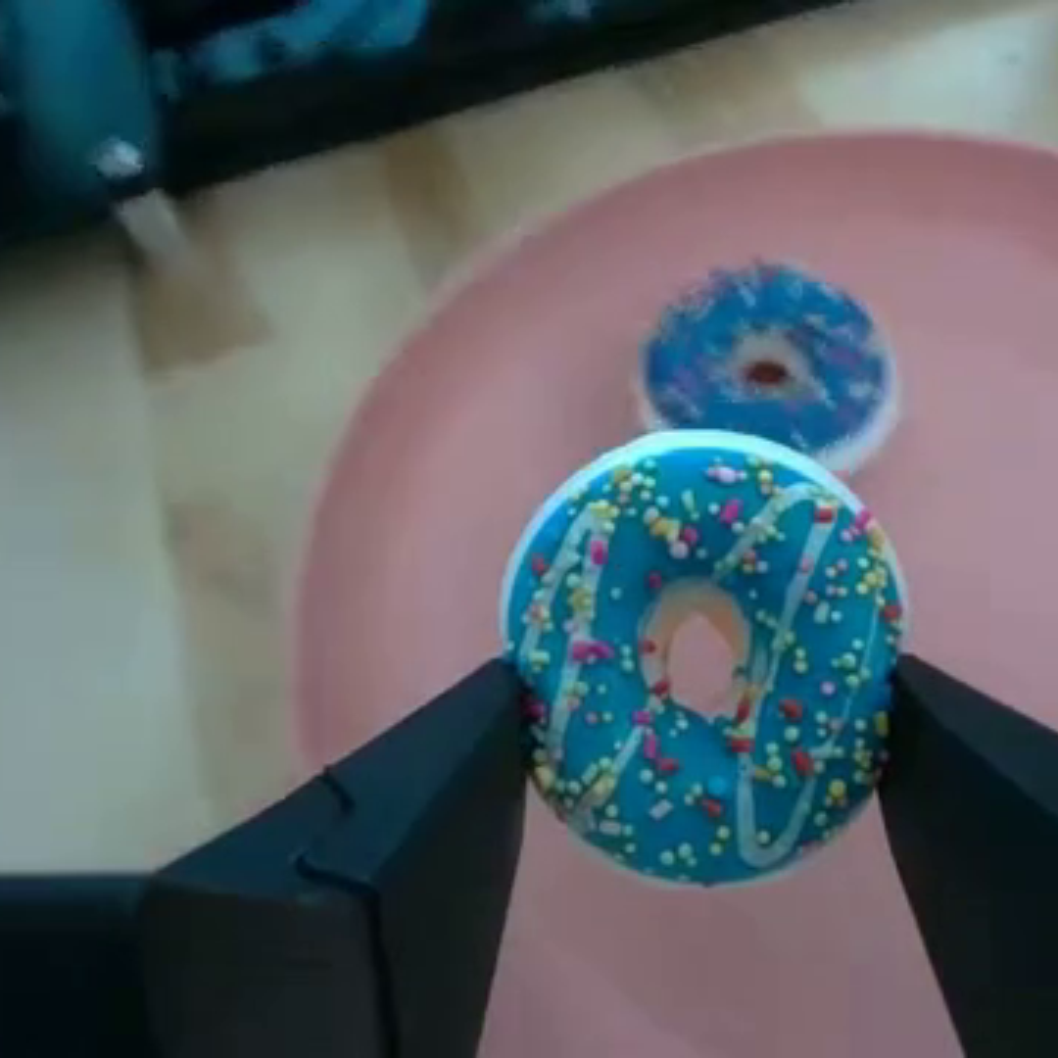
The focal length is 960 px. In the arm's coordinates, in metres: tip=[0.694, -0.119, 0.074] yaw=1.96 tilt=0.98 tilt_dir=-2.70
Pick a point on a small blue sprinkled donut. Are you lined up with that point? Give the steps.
Small blue sprinkled donut: pixel (768, 365)
Going straight down, the gripper lands at: (709, 705)
Gap right in the picture ≈ 0.015 m
Gap up in the picture ≈ 0.078 m
Picture right, in the arm's axes = (cos(yaw), sin(yaw)) = (cos(1.96), sin(1.96)) = (-0.379, 0.925)
Picture up, in the arm's axes = (-sin(yaw), cos(yaw)) = (-0.925, -0.379)
Move = gap right × picture right + gap up × picture up = 0.015 × (-0.379, 0.925) + 0.078 × (-0.925, -0.379) = (-0.078, -0.016) m
New position = tip + move = (0.694, -0.119) + (-0.078, -0.016) = (0.616, -0.135) m
Length of the move = √((-0.078)² + (-0.016)²) = 0.080 m
Lined up (within 0.02 m)? 0.080 ≥ 0.02, so no
